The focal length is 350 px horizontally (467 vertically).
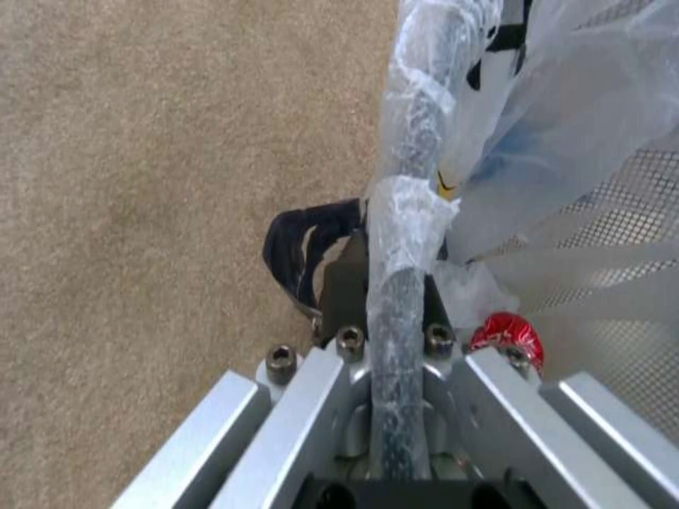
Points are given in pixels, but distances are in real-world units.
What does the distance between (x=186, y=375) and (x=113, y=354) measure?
0.202 feet

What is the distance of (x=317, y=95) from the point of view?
0.414 metres

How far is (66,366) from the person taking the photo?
0.285 metres

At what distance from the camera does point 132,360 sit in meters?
0.298

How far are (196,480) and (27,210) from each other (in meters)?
0.351

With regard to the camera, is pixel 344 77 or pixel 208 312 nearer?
pixel 208 312

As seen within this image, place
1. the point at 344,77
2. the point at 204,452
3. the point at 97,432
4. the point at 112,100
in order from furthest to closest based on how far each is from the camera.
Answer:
1. the point at 344,77
2. the point at 112,100
3. the point at 97,432
4. the point at 204,452

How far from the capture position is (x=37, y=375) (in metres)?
0.279

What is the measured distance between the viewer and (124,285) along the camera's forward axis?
1.018 feet

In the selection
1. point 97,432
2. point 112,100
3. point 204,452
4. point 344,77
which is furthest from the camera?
point 344,77

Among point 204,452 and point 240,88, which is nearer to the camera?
point 204,452

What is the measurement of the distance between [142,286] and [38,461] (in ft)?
0.404

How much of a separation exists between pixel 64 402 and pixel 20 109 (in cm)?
21.4

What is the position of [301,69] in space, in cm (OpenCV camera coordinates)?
(-4.6, -17.0, 41.8)

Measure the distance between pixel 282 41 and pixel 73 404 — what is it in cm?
35.2

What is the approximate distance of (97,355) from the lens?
11.51 inches

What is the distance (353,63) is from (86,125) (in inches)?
11.73

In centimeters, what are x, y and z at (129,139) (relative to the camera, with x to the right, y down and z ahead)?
(-21.1, -8.8, 34.4)

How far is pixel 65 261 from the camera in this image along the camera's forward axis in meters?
0.303

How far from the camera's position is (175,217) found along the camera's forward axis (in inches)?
13.29

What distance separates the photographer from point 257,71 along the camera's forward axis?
0.403 metres

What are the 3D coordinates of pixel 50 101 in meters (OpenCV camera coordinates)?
(-0.282, -0.114, 0.333)

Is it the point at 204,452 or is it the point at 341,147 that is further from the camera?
the point at 341,147
